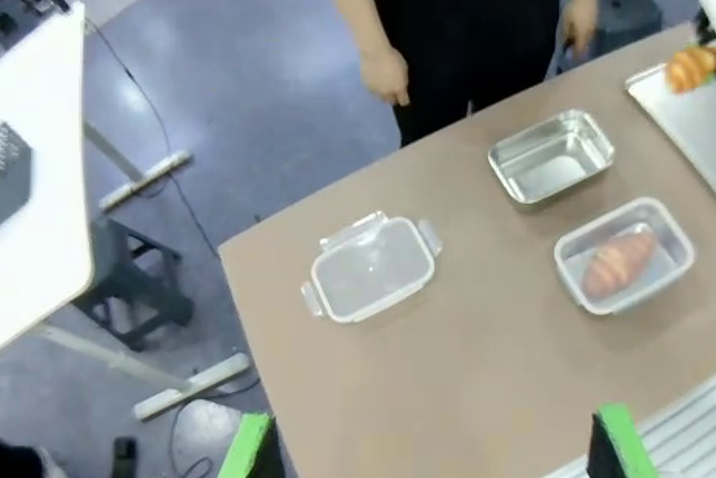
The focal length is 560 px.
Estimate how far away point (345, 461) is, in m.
0.78
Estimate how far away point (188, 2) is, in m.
2.76
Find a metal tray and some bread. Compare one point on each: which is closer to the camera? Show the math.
Metal tray: at (565, 151), depth ≈ 93.2 cm
Bread: at (619, 259), depth ≈ 79.3 cm
Compare the depths: 79.3 < 93.2
Closer to the camera: bread
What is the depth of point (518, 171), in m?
0.93
